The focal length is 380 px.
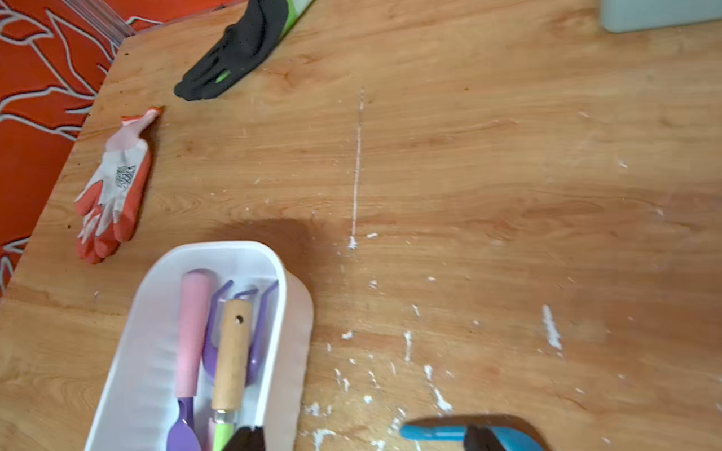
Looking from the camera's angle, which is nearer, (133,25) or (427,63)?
(427,63)

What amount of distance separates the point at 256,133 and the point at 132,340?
249mm

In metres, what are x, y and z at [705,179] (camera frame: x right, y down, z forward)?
(0.234, -0.029, 0.251)

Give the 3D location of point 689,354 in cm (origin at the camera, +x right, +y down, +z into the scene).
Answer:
(19.7, 7.2, 22.0)

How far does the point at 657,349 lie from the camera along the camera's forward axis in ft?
0.74

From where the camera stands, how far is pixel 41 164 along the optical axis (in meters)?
0.65

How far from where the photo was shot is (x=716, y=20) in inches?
11.24

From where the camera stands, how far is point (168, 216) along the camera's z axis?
476 millimetres

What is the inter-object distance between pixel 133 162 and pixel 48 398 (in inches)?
11.19

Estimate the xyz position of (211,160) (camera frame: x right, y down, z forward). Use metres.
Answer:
(-0.187, -0.076, 0.485)

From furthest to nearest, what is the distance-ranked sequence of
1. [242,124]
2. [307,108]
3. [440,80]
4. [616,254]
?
[242,124], [307,108], [440,80], [616,254]

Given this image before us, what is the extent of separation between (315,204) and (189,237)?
0.17 meters

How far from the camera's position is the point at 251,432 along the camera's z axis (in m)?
0.08

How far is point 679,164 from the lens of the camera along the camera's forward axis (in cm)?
26.1

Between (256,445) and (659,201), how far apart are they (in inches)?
11.65

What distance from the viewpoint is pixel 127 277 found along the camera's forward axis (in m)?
0.47

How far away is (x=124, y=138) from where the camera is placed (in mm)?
547

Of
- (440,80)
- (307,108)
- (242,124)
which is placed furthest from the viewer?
(242,124)

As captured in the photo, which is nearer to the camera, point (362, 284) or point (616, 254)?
point (616, 254)

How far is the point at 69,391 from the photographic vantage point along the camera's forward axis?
1.419 feet

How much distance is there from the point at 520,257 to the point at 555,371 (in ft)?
0.26

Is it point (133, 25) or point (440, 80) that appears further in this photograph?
point (133, 25)

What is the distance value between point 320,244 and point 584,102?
0.26 m
